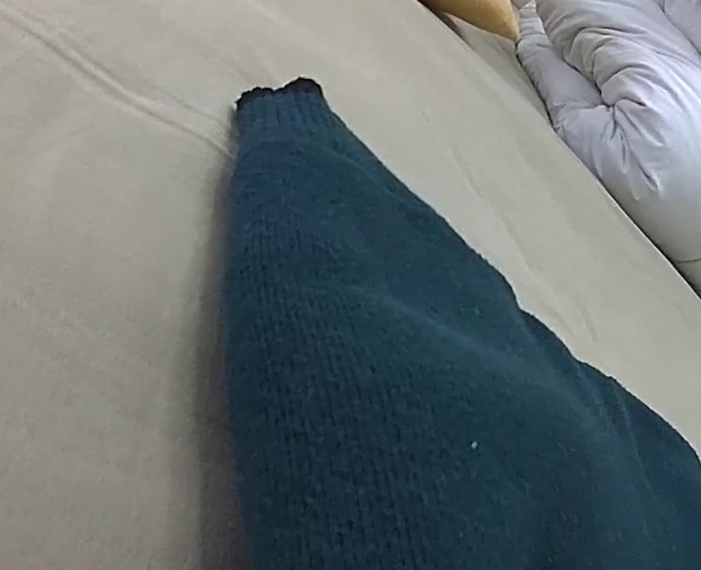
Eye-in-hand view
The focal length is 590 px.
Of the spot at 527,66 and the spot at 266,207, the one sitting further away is the spot at 527,66.
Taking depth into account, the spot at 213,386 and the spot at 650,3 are 93.9cm apart.
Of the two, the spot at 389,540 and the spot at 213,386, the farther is the spot at 213,386.
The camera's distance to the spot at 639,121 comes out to 65.7cm.
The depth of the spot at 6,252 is 11.1cm.
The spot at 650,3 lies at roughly 76.5cm from the camera.
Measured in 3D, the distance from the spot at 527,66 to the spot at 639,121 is 35.9cm.
